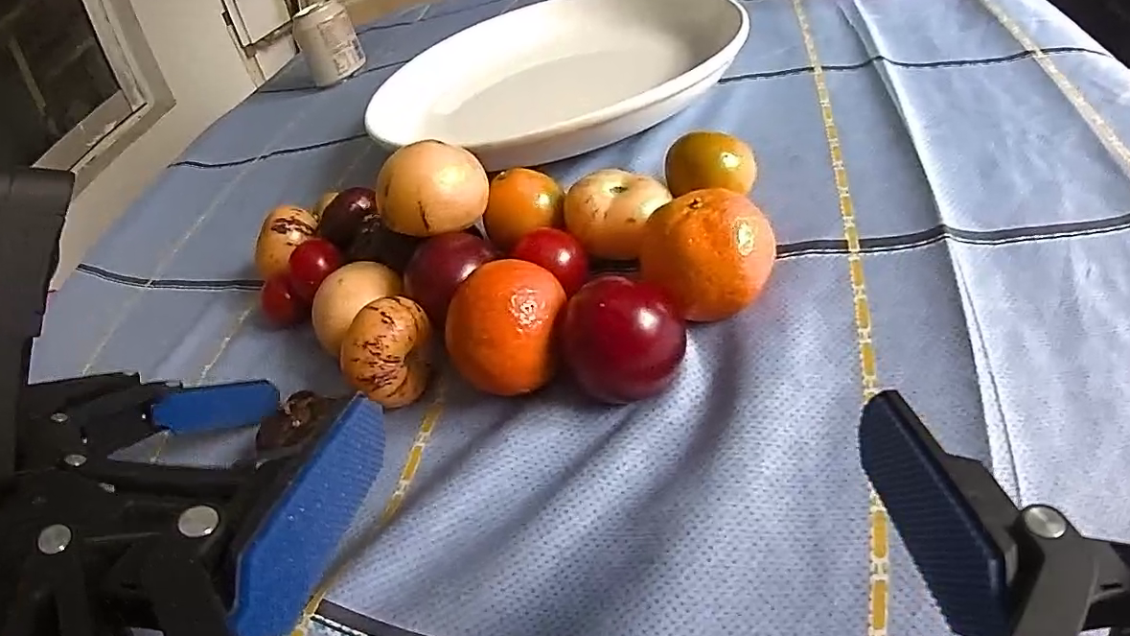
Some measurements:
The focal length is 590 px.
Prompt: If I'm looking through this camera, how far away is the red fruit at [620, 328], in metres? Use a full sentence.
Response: The red fruit at [620, 328] sits 0.178 metres from the camera.

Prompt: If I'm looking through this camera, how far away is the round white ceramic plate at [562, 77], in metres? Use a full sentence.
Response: The round white ceramic plate at [562, 77] sits 0.410 metres from the camera.

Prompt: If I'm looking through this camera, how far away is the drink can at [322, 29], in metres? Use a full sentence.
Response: The drink can at [322, 29] sits 0.545 metres from the camera.

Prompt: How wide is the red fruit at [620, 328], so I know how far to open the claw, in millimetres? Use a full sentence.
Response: The breadth of the red fruit at [620, 328] is about 38 millimetres.

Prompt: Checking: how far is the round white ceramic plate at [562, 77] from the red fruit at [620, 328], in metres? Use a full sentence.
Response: Between the round white ceramic plate at [562, 77] and the red fruit at [620, 328], the distance is 0.274 metres.

